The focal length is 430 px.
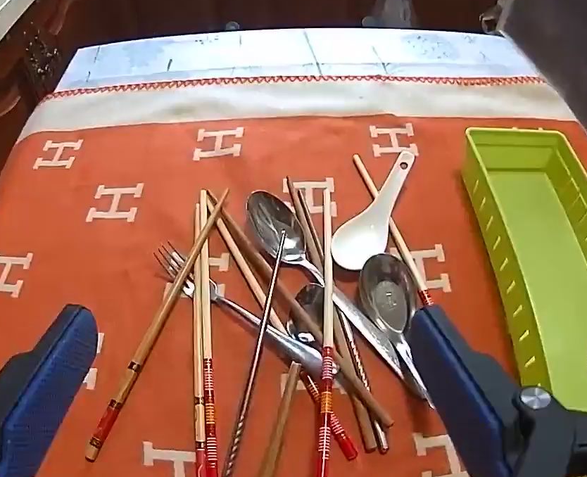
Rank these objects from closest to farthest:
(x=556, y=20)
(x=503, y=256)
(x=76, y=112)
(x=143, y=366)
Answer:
(x=143, y=366)
(x=503, y=256)
(x=76, y=112)
(x=556, y=20)

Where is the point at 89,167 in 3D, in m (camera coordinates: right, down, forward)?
(-0.202, -0.067, 0.392)

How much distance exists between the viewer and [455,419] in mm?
85

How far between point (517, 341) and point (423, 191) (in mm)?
163

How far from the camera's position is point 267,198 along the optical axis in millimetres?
346

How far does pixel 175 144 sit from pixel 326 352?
25.4 centimetres

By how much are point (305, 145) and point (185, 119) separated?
0.429 ft

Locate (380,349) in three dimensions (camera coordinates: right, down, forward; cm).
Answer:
(6.1, 7.8, 29.4)

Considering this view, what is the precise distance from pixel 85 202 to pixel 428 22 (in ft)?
3.440

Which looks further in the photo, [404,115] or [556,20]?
[556,20]

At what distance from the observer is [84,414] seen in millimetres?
258

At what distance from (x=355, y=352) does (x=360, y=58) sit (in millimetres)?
383

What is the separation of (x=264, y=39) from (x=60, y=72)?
413mm

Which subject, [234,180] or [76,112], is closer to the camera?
[234,180]

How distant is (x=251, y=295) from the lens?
1.052 feet

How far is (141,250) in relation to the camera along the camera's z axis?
339mm

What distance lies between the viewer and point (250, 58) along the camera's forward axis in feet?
1.676

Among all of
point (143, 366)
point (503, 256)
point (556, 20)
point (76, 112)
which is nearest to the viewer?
point (143, 366)

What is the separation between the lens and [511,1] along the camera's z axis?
0.938 metres

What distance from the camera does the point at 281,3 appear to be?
0.971 m

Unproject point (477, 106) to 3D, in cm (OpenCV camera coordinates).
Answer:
(21.8, -14.7, 45.7)

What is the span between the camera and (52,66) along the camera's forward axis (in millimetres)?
643

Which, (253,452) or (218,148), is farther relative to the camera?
(218,148)
